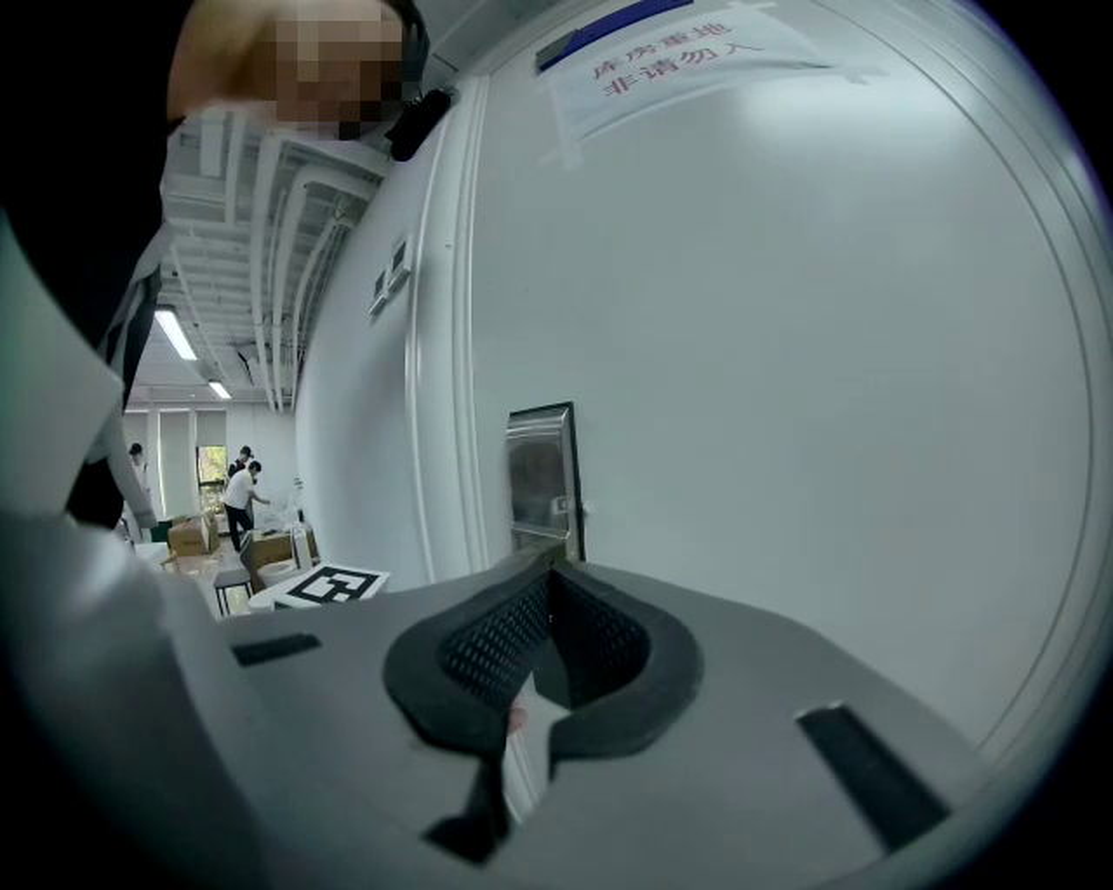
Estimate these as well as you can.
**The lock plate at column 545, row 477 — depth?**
~21.4 cm

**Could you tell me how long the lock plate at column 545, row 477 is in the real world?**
~11.2 cm

